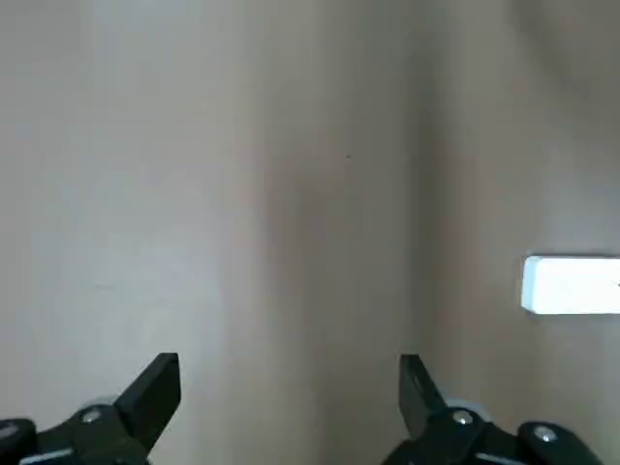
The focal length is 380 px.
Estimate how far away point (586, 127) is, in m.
0.589
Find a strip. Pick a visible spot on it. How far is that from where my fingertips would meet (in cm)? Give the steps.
Where the fingertips would meet: pixel (291, 359), depth ≈ 15.6 cm
Strip: pixel (572, 285), depth ≈ 57.5 cm
Ahead = object depth − fingertip depth = 57.5 − 15.6 = 41.9 cm
Right of the fingertips ≈ 41.0 cm
Down from the fingertips ≈ 2.3 cm
Distance = √(ahead² + right² + down²) = √(41.9² + 41.0² + 2.3²) = 58.7 cm
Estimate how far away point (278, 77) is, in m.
0.501
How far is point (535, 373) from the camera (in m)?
0.614
